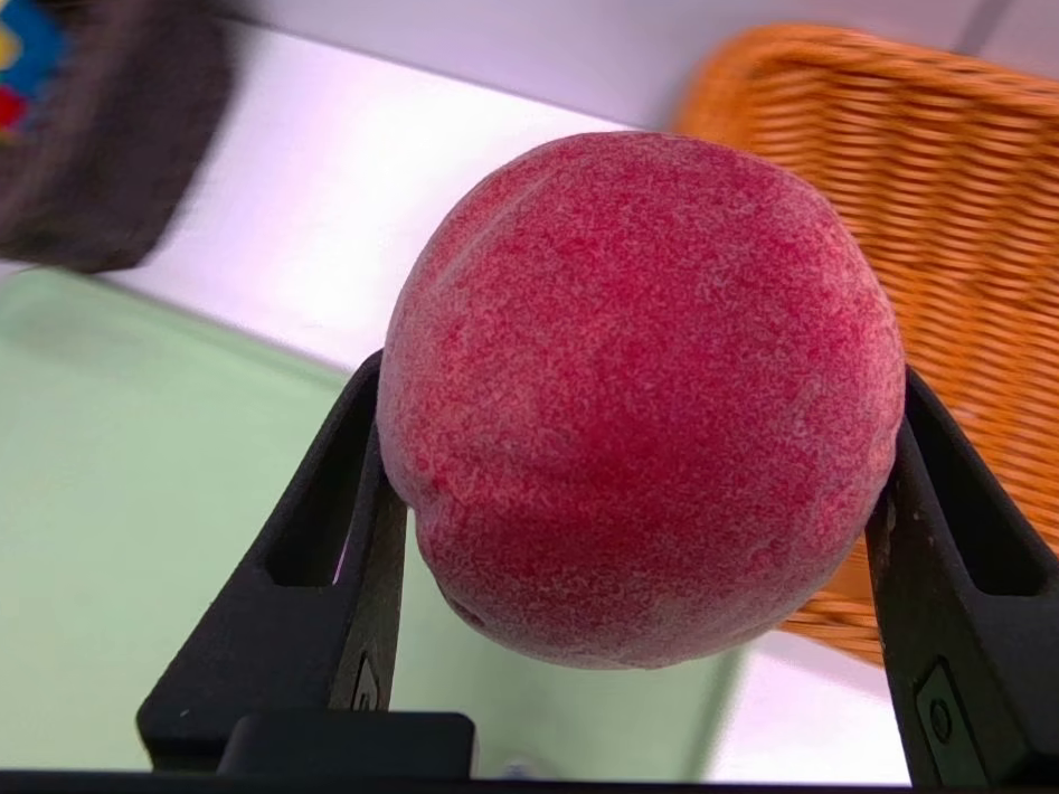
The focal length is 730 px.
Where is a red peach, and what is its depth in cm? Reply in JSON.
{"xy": [640, 398], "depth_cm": 7.5}
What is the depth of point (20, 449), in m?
0.331
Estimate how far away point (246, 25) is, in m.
0.404
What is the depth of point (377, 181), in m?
0.364
